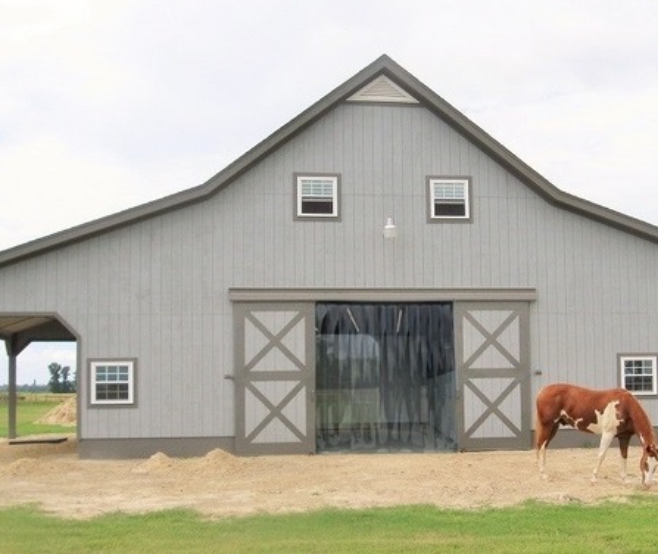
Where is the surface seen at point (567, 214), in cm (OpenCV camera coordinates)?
(479, -126, 1863)

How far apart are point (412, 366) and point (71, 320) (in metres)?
7.10

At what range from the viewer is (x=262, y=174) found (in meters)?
18.2

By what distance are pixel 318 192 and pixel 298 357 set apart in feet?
10.6

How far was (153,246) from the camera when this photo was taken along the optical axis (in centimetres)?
1770

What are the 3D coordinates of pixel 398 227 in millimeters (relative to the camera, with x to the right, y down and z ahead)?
(1360, -967, 18278)

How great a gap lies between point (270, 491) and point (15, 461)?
5.89m

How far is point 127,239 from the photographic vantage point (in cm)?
1767

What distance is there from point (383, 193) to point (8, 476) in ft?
28.0

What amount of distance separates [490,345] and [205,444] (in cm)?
586

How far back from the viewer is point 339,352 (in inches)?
765

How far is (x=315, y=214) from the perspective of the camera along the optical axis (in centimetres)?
1813

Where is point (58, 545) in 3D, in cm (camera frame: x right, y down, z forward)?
(-256, 254, 879)

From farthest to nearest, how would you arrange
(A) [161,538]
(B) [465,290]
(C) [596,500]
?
1. (B) [465,290]
2. (C) [596,500]
3. (A) [161,538]

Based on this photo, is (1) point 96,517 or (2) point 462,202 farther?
(2) point 462,202

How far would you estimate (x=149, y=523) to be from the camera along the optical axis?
397 inches

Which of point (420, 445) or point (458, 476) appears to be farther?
point (420, 445)

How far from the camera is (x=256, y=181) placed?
18.1 meters

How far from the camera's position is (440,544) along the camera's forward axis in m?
8.59

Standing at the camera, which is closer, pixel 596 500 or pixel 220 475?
pixel 596 500

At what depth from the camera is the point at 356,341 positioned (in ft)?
63.8

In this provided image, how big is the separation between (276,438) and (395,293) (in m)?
3.61

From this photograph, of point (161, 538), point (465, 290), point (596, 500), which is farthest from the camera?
point (465, 290)
